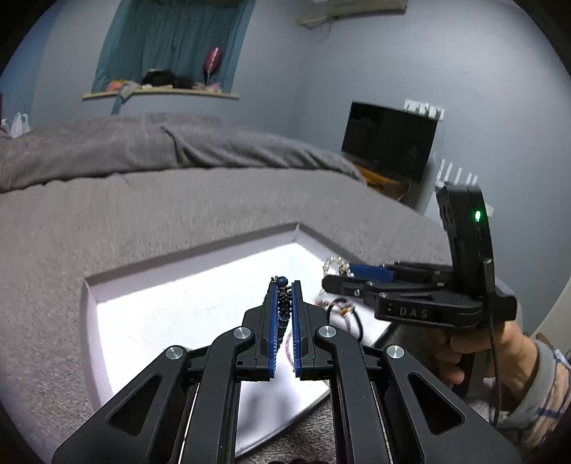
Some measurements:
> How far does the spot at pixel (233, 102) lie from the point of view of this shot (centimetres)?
~193.9 centimetres.
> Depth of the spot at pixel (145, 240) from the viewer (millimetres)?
~270 millimetres.
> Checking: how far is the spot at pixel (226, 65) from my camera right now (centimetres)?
~174.6 centimetres.
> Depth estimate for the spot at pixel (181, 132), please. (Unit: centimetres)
~57.7 centimetres.
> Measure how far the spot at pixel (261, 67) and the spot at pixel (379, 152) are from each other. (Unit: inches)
~62.9 inches.
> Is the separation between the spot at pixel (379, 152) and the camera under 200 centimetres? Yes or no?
Yes.
